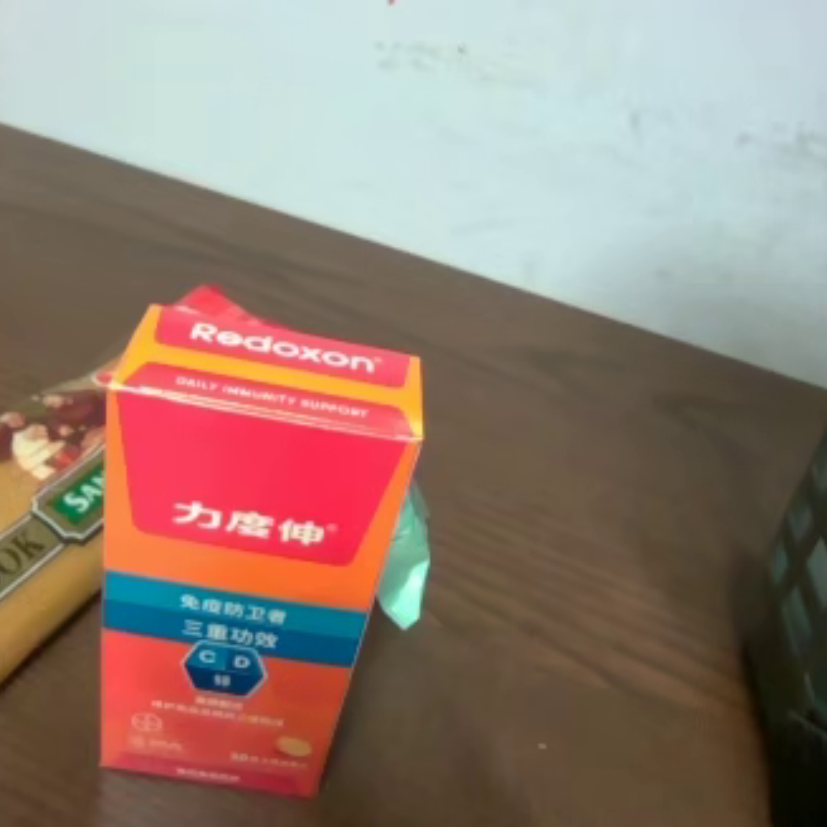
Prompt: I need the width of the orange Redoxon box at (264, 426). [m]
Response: 0.067 m

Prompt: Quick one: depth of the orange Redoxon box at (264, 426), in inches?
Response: 6.9 in

